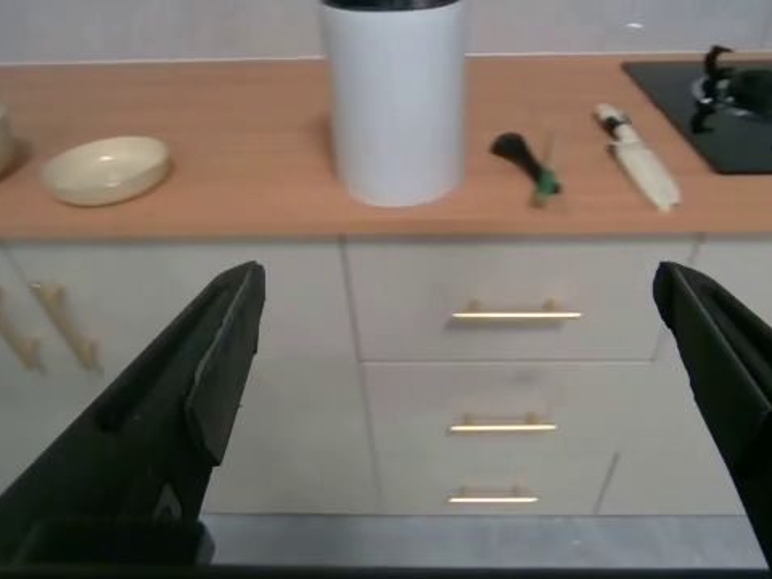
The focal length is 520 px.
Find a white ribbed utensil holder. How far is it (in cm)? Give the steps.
Position in the image: (394, 95)
Edge pixels: (333, 103), (464, 103)
Size in the image = 464 - 333 = 131 px
Actual size ≈ 12.6 cm
Distance = focal length × actual size / size in the image = 520 × 12.6 / 131 = 50.0 cm
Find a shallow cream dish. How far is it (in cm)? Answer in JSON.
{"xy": [108, 168], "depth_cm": 62.1}
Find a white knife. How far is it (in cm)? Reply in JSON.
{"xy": [636, 153], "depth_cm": 60.2}
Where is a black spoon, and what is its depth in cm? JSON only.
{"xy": [515, 150], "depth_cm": 60.2}
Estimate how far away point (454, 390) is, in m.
0.710
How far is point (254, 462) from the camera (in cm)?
84.8
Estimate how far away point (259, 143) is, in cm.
67.1
